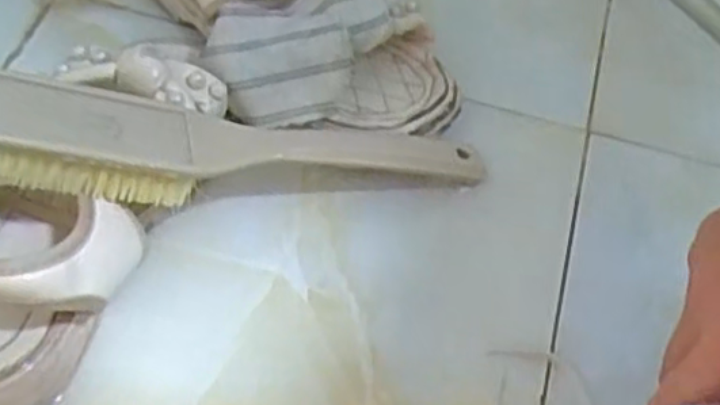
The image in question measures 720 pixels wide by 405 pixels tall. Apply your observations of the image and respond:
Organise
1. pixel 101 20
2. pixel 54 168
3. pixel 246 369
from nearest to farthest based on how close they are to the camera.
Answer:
pixel 54 168, pixel 246 369, pixel 101 20

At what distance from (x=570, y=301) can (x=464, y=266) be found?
51 millimetres

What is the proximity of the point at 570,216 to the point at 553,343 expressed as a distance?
72 millimetres

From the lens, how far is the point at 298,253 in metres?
0.402

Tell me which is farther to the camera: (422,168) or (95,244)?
(422,168)

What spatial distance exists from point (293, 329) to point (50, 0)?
23.9cm

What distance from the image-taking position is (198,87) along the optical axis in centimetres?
40.2

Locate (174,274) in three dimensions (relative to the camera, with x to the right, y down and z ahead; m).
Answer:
(-0.084, 0.032, 0.391)

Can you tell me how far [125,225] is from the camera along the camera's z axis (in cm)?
36.2

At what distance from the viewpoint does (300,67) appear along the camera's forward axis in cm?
40.5

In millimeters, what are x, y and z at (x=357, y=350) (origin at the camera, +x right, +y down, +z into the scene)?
(-1, 64, 379)

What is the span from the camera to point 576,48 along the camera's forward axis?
49.5 cm

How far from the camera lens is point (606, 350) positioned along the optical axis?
0.384 meters

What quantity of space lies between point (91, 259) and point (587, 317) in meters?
0.218

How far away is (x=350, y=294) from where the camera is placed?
1.287ft

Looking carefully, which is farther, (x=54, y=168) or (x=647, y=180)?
(x=647, y=180)

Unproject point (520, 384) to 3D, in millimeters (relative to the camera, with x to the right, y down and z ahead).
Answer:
(68, 78, 374)

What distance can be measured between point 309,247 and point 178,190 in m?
0.072

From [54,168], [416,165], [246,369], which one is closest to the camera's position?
[54,168]

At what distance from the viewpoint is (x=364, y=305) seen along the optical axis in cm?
39.0

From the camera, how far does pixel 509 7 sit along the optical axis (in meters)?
0.502

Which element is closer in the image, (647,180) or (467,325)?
(467,325)

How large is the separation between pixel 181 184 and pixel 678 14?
0.298 metres
